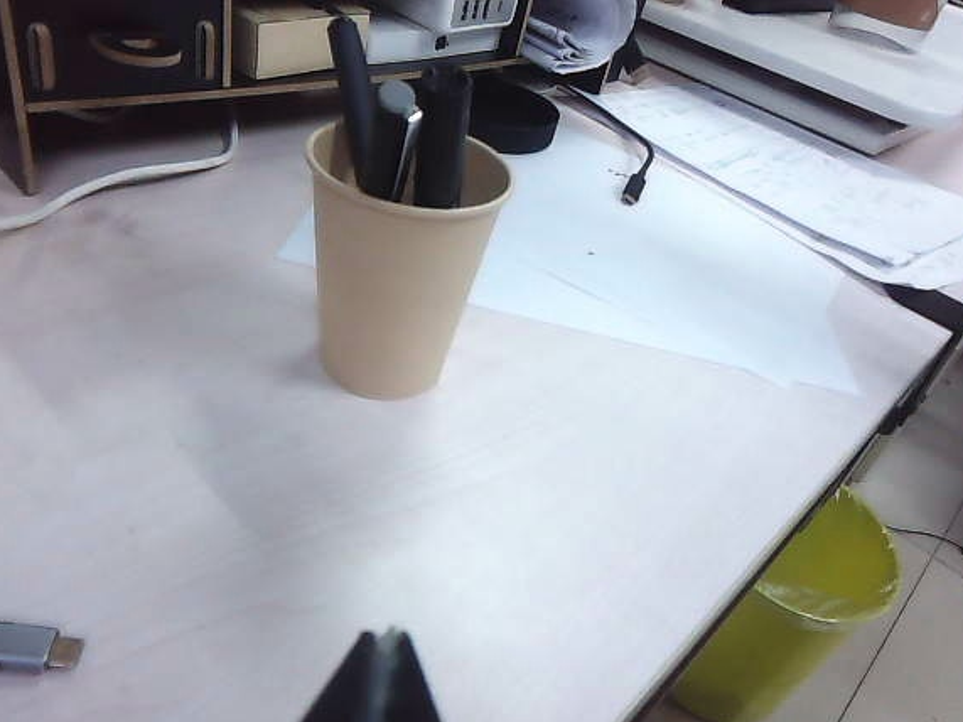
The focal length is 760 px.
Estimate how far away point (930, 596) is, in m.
1.228
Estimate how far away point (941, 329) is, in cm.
45.5
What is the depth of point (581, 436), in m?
0.317
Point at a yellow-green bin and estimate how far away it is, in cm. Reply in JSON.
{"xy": [832, 581], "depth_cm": 98.4}
